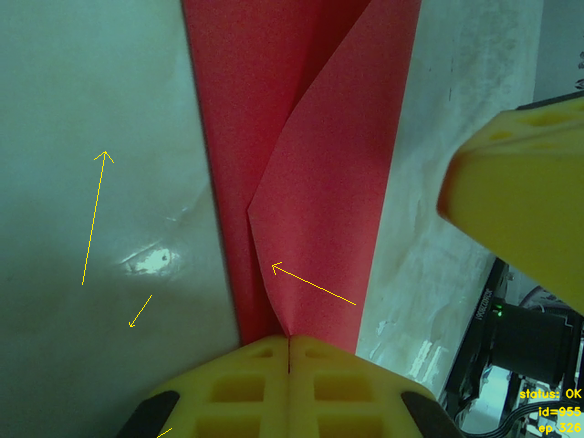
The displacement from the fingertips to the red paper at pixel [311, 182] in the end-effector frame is 0.006 m to the right, 0.039 m up and 0.021 m forward.
